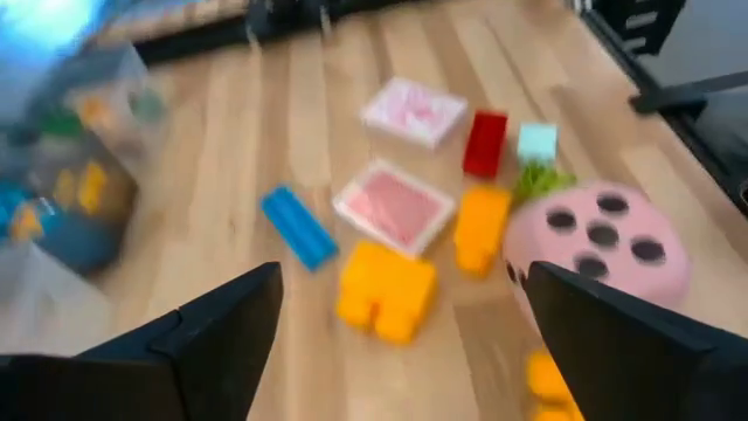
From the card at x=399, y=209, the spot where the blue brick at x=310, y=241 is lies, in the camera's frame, 79mm left, 28mm down and 12mm back.
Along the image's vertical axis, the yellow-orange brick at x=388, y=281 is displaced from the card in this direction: down.
